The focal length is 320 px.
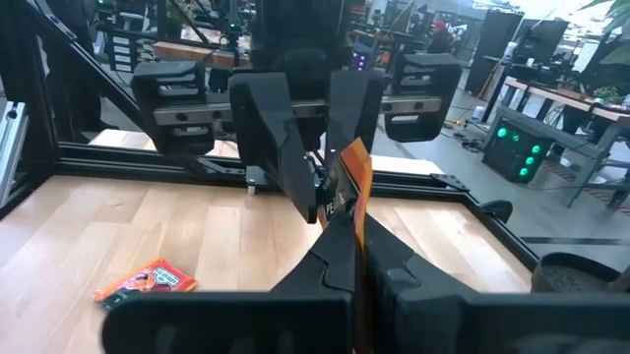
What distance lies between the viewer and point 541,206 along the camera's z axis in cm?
271.1

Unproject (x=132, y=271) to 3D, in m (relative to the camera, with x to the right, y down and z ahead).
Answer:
(-0.201, 0.105, 0.347)

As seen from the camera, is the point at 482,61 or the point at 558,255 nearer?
the point at 558,255

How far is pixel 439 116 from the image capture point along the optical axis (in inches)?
8.27

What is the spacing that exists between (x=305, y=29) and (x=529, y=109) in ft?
13.710

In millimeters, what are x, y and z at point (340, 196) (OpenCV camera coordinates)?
(8, 7, 113)

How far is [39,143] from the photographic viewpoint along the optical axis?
448 mm

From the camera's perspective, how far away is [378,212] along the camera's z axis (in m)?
0.547

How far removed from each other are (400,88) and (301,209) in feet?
0.365

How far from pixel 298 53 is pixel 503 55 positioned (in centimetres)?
451.4

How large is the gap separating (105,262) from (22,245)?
95mm

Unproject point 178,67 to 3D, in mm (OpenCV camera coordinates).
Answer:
(-74, -59, 172)

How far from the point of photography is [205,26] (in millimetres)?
1634

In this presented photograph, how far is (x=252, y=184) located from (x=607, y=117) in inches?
121.38

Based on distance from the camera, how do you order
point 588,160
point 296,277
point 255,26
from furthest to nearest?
point 588,160 → point 255,26 → point 296,277

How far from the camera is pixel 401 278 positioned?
0.063m

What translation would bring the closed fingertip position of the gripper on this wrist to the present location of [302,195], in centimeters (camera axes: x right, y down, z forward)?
(-1.6, -1.0, 3.0)

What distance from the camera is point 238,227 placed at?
446 mm

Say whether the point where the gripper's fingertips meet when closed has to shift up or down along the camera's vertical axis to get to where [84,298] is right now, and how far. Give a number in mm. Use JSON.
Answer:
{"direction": "down", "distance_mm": 101}

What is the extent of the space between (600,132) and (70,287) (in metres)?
3.669

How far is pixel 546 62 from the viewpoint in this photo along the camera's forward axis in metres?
3.464

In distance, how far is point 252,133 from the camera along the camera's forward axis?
180 mm

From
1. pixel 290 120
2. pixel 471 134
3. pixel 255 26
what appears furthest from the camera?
pixel 471 134

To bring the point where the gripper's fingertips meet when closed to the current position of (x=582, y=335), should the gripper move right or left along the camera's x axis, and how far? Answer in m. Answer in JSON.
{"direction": "right", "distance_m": 0.019}

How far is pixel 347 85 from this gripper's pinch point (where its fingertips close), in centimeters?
9.2

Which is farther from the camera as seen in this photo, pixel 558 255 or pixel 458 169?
pixel 458 169
